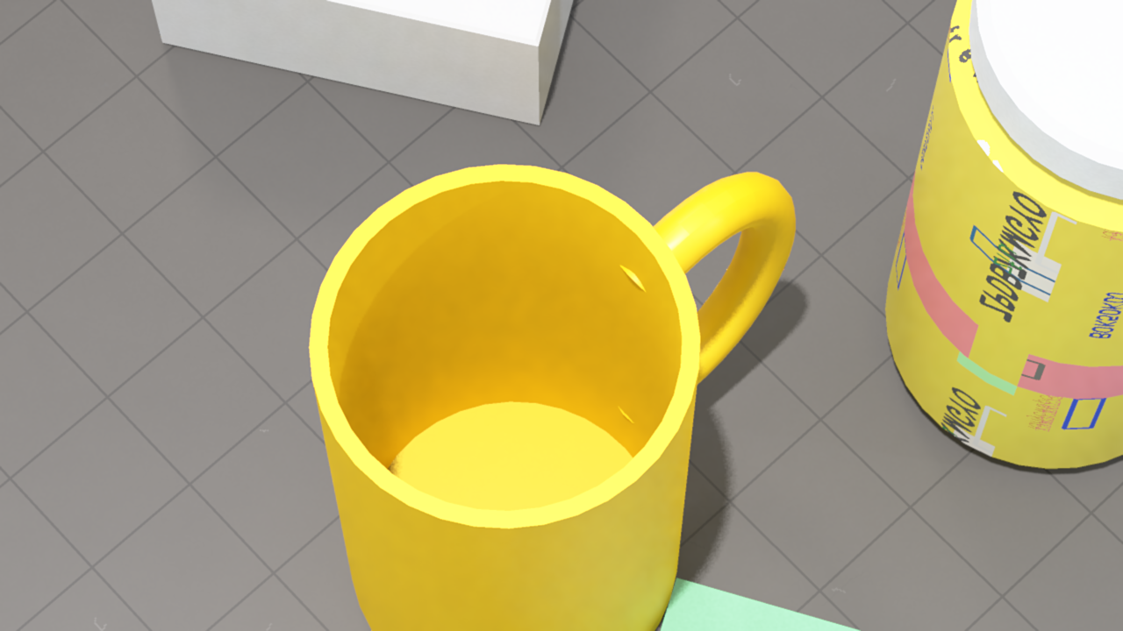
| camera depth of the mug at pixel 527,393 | 662 mm |
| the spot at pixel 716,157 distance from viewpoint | 692 mm |
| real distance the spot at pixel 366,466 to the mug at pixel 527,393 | 118 mm |
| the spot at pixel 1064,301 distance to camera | 582 mm |
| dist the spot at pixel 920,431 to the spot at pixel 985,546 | 27 mm |
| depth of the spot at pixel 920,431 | 669 mm |
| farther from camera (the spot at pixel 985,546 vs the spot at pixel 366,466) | The spot at pixel 985,546 |
